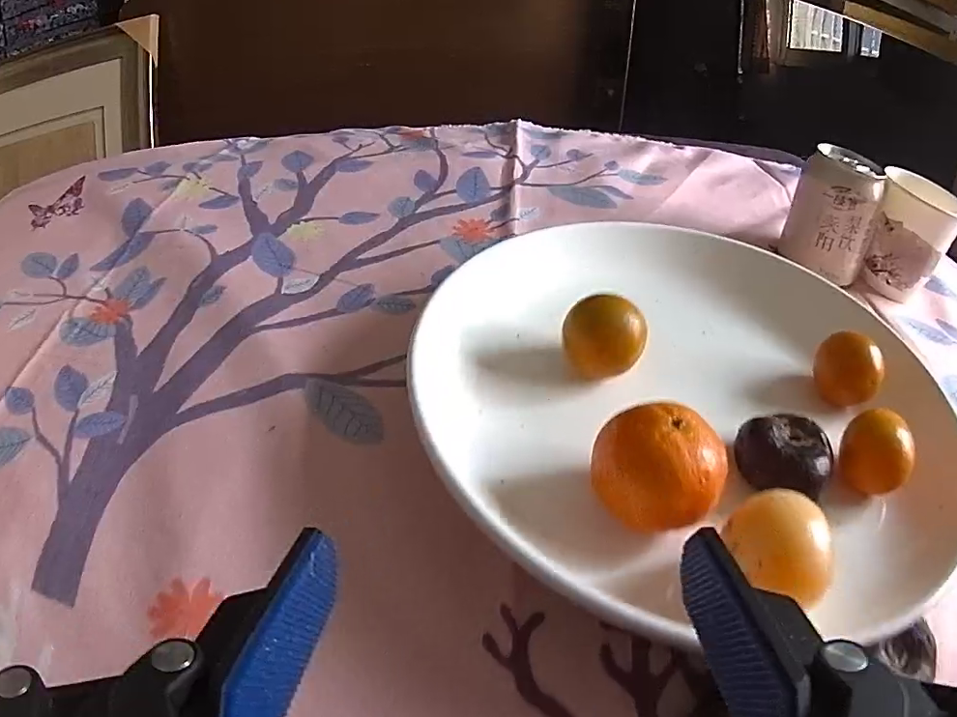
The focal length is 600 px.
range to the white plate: 0.312 meters.
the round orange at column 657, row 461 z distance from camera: 0.181 meters.
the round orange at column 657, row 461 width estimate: 0.045 meters.
